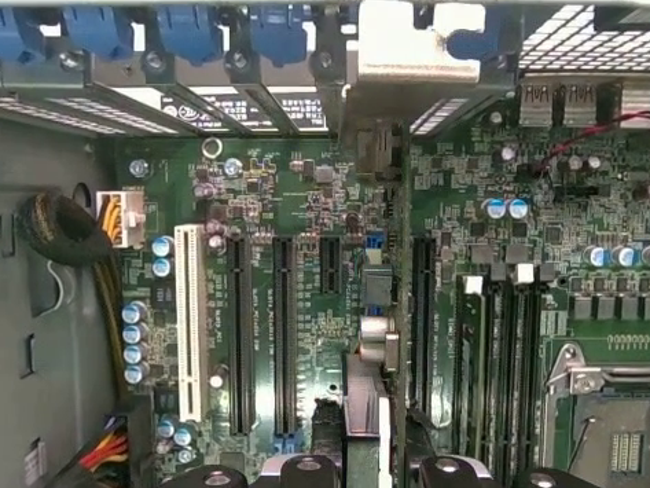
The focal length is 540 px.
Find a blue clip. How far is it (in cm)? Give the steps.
Position in the image: (187, 36)
Edge pixels: (161, 38), (219, 30)
Size in the image = sqrt((219 - 161)^2 + (38 - 30)^2) = 59 px
Physical size: about 1.3 cm
Depth = focal length * physical size / size in the image = 540 * 1.3 / 59 = 11.9 cm
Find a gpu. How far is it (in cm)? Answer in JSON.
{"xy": [367, 469], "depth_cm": 12.5}
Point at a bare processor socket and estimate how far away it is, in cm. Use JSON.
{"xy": [625, 435], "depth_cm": 24.6}
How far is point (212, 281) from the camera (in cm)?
24.2
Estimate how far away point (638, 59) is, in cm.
17.9
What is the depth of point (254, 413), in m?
0.247
